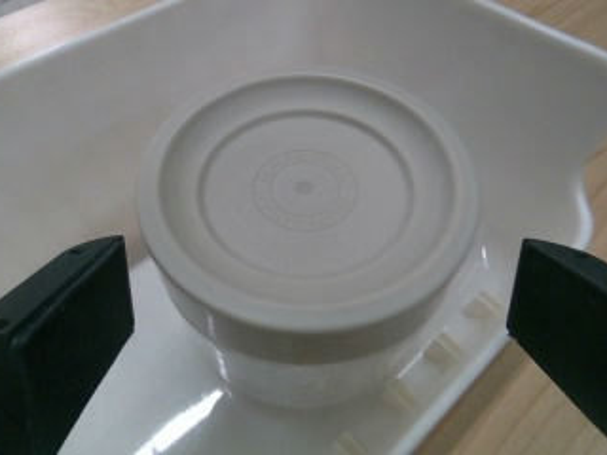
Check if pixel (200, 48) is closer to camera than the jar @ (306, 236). No
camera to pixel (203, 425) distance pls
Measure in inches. The camera is separated from pixel (203, 425) by 5.8 inches.
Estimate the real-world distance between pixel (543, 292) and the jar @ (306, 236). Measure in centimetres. Pixel (543, 292) and the jar @ (306, 236) sit about 4.9 centimetres from each other.
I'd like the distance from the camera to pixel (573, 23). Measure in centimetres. Pixel (573, 23) has a depth from the camera of 29.7 centimetres.
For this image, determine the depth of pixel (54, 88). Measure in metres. Pixel (54, 88) lies at roughly 0.125 metres from the camera.
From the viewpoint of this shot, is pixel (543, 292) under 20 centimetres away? Yes
